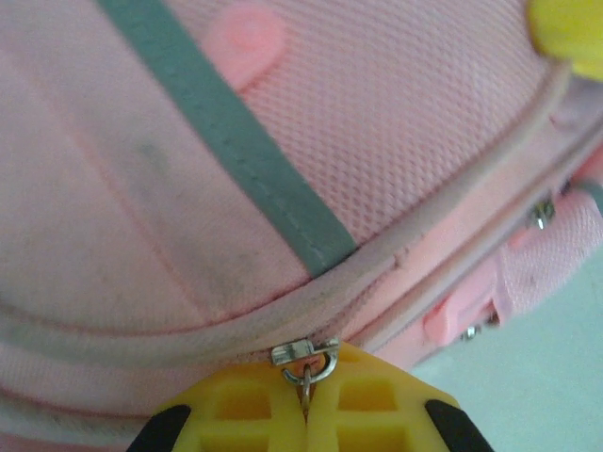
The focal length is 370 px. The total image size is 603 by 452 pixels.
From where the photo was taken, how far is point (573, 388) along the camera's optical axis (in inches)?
10.32

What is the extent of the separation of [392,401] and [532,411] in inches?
9.90

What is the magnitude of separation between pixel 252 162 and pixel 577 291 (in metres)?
0.29

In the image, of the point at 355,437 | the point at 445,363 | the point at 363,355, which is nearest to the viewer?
the point at 355,437

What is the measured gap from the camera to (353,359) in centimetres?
8.0

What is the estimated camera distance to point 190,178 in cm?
8.5

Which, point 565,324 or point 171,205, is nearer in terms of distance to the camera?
point 171,205

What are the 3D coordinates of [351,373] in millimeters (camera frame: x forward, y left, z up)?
(74, -10, -30)

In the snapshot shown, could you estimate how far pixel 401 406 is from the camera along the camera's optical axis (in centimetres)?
6.3

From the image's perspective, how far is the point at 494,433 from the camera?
24.2 centimetres

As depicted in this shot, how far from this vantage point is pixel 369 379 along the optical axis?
0.07m

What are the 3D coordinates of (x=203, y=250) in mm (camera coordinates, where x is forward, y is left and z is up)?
(85, 23, -6)

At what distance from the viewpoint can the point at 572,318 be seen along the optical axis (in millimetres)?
267

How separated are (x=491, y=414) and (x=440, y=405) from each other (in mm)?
227

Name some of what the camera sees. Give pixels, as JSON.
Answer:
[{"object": "grey band", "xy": [235, 160]}]

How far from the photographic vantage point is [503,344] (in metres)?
0.25

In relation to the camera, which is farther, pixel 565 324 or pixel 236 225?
pixel 565 324
